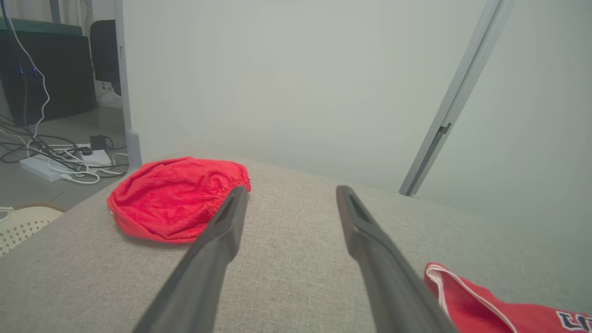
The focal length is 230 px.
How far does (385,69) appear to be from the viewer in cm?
65.2

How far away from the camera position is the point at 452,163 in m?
0.756

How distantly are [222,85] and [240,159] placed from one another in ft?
1.084

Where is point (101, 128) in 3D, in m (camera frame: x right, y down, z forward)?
(-1.193, -0.207, 1.370)

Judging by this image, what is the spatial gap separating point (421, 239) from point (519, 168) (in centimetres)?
68.4

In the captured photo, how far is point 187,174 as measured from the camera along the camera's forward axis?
28.7cm

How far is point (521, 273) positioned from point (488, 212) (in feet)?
2.051

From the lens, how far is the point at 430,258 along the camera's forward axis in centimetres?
30.3

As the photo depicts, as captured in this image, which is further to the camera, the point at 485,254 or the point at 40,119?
the point at 40,119

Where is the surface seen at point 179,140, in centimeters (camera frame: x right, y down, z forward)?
(-41.2, -7.5, 80.9)

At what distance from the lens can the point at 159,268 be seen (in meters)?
0.224

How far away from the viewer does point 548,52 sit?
588mm

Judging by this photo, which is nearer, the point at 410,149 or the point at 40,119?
the point at 410,149

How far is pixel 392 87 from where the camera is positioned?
2.195 feet

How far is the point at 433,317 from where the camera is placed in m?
0.052

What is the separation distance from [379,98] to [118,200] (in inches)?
26.20

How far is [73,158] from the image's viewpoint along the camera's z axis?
1.005 metres

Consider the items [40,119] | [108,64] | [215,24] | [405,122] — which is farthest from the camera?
[108,64]

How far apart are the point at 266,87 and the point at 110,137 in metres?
1.154

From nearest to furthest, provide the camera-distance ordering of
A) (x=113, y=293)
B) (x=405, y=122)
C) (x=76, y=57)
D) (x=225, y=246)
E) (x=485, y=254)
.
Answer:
1. (x=225, y=246)
2. (x=113, y=293)
3. (x=485, y=254)
4. (x=405, y=122)
5. (x=76, y=57)

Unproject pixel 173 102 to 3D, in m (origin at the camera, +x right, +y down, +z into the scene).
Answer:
(-0.403, -0.195, 0.753)

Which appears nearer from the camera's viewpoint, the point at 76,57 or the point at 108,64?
the point at 76,57

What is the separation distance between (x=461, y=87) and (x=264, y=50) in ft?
1.906
